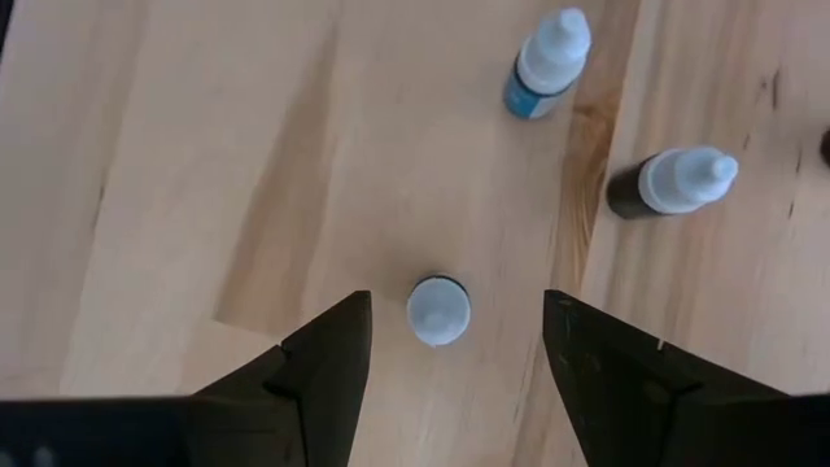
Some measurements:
> Say the depth of the blue bottle at (545, 65).
4.3in.
> Say the depth of the white-capped bottle at (440, 311).
4.5in.
> Say the depth of the dark bottle at (668, 183).
4.3in.
